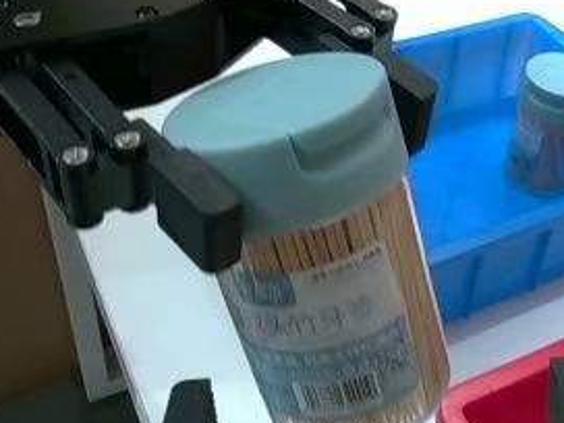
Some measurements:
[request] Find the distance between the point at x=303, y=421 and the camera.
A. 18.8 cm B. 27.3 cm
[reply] A
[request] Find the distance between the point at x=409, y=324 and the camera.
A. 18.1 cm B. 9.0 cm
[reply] A
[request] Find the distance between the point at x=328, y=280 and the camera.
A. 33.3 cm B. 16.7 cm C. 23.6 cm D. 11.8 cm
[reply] B
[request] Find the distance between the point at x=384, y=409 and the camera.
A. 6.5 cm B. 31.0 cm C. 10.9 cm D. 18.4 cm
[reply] D
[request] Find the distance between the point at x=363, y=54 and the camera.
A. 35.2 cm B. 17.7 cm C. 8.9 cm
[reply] B
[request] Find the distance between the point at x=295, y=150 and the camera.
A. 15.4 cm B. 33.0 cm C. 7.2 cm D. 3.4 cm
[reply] A
